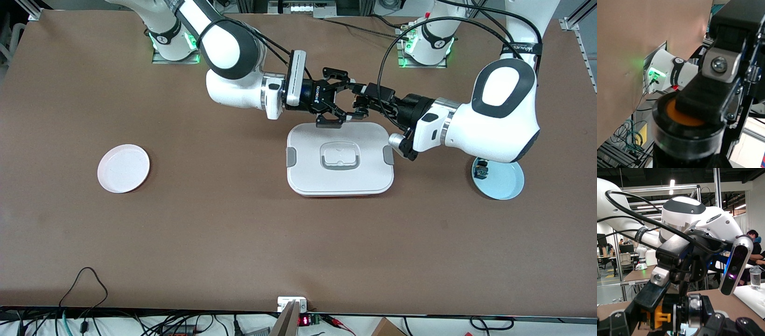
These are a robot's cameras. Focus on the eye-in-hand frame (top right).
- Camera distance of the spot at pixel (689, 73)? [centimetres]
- Estimated at 99.0 cm.
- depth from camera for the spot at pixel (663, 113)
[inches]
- It's about 5.1 in away.
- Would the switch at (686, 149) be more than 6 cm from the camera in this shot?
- yep
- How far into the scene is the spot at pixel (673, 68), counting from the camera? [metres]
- 1.004 m or so.
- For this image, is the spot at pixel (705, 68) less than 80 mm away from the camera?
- nope
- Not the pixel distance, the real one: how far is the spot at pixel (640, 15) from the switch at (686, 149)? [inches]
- That's roughly 29.8 in.
